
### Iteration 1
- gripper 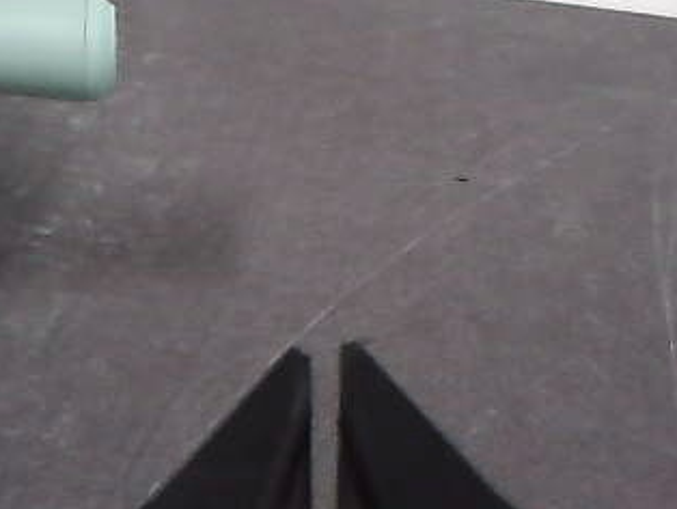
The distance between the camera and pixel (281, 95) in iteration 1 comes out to 52.1 centimetres.

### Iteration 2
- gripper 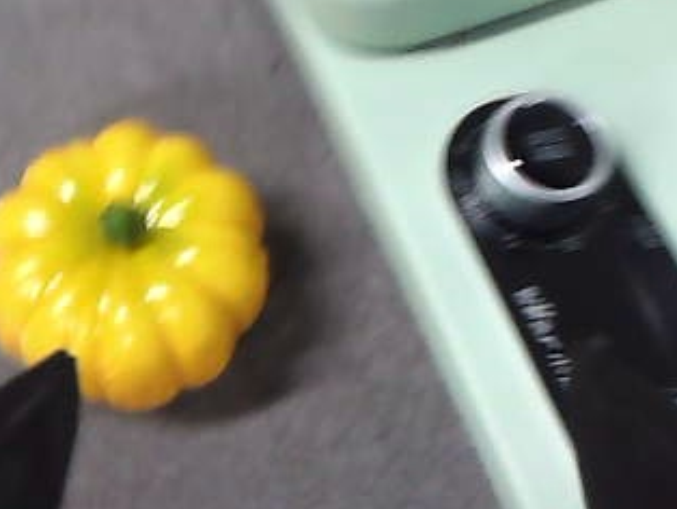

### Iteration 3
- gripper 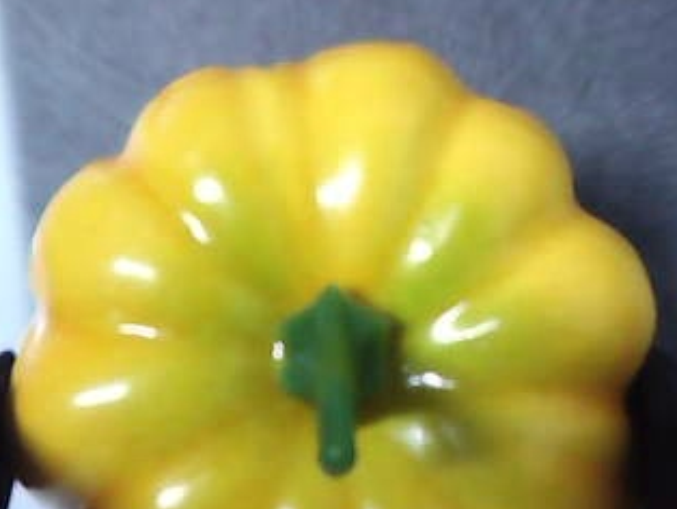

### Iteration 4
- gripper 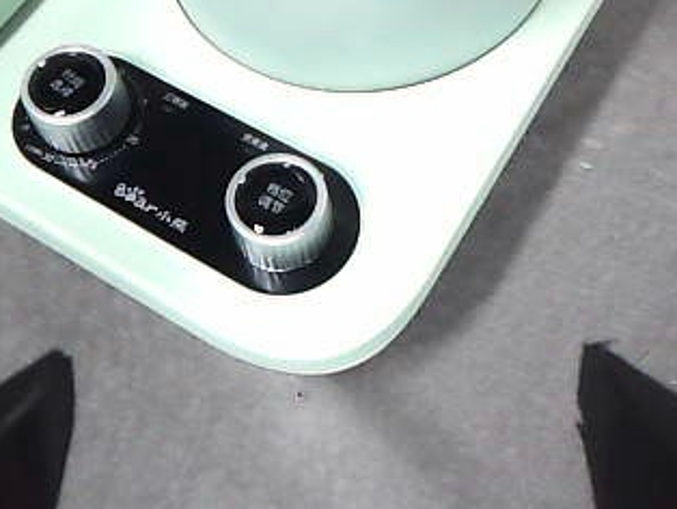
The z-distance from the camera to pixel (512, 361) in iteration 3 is 10.9 centimetres.
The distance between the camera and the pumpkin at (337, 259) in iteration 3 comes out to 11.0 centimetres.
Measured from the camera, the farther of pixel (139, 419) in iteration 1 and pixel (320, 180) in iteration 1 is pixel (320, 180) in iteration 1.
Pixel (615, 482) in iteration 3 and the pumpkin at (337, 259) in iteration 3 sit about 3.9 centimetres from each other.
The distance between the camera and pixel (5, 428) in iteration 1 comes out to 30.2 centimetres.
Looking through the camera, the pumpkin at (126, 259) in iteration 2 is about 26.4 centimetres away.
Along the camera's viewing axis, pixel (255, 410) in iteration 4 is 35.6 centimetres out.
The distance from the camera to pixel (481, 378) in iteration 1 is 35.3 centimetres.
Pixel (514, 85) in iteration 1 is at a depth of 57.5 centimetres.
